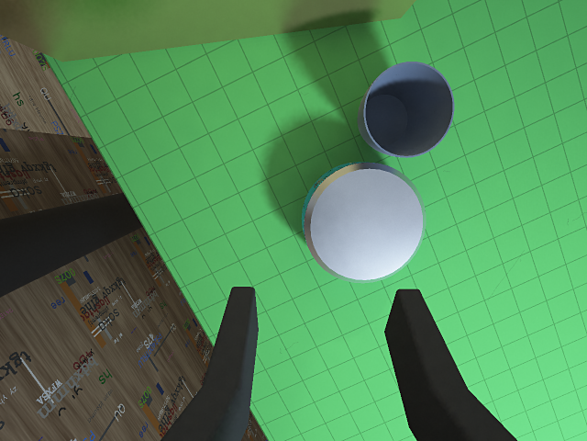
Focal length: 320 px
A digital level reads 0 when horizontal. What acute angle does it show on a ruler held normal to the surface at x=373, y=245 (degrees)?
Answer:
90
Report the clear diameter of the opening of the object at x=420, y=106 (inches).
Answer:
2.0
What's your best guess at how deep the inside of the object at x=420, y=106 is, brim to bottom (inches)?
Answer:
1.9
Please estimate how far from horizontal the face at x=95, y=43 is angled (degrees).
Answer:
90
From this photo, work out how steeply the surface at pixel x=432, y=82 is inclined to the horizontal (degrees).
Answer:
85
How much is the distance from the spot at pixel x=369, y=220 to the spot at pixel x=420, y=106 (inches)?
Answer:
3.4
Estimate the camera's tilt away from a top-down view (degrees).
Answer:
11
